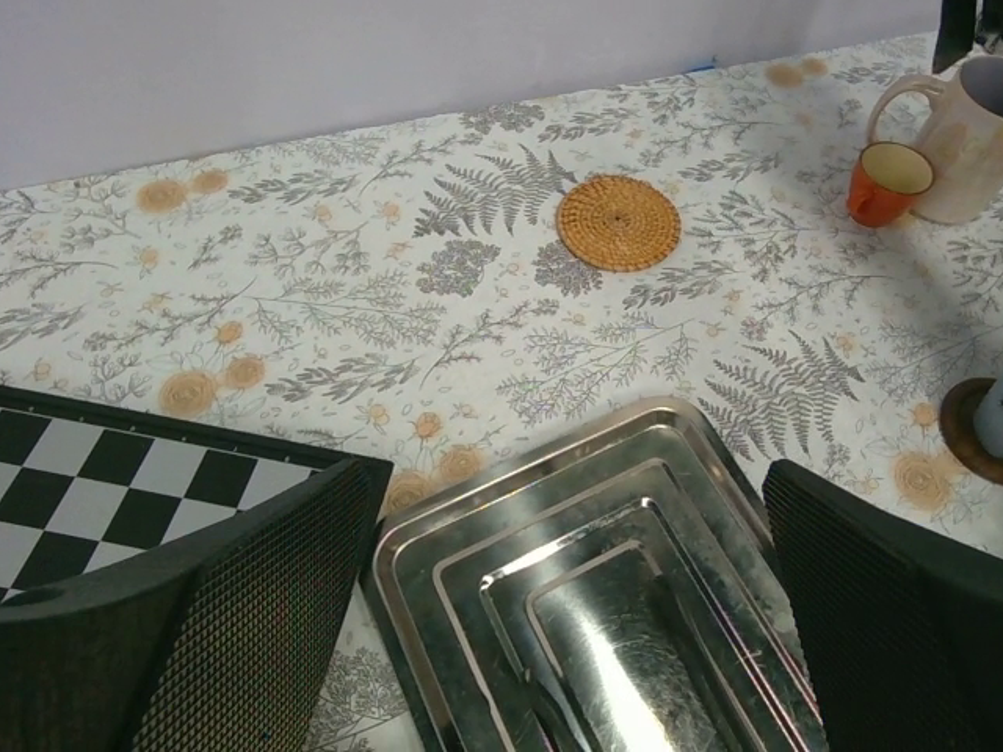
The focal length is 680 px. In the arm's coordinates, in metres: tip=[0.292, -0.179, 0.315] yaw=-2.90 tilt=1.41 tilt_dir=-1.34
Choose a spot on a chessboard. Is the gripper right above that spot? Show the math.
Chessboard: at (52, 502)
Where the gripper would land: (534, 666)
Offset right in the image ≈ -0.303 m
Offset up in the image ≈ 0.088 m
Image right, in the arm's axes = (cos(yaw), sin(yaw)) = (cos(-2.90), sin(-2.90)) = (-0.971, -0.239)
Image up, in the arm's axes = (-sin(yaw), cos(yaw)) = (0.239, -0.971)
Move = offset right * image right + offset up * image up = -0.303 * (-0.971, -0.239) + 0.088 * (0.239, -0.971) = (0.315, -0.013) m
New position = tip + move = (0.292, -0.179) + (0.315, -0.013) = (0.607, -0.192) m
Length of the move = sqrt(0.315^2 + (-0.013)^2) = 0.315 m
Lined up (within 0.02 m)? 0.315 >= 0.02, so no
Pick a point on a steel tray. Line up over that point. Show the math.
Steel tray: at (601, 580)
Where the gripper would land: (534, 666)
Offset right in the image ≈ 0.041 m
Offset up in the image ≈ 0.053 m
Image right, in the arm's axes = (cos(yaw), sin(yaw)) = (cos(-2.90), sin(-2.90)) = (-0.971, -0.239)
Image up, in the arm's axes = (-sin(yaw), cos(yaw)) = (0.239, -0.971)
Move = offset right * image right + offset up * image up = 0.041 * (-0.971, -0.239) + 0.053 * (0.239, -0.971) = (-0.027, -0.061) m
New position = tip + move = (0.292, -0.179) + (-0.027, -0.061) = (0.265, -0.240) m
Length of the move = sqrt((-0.027)^2 + (-0.061)^2) = 0.067 m
Already lined up (within 0.02 m)? 0.067 >= 0.02, so no
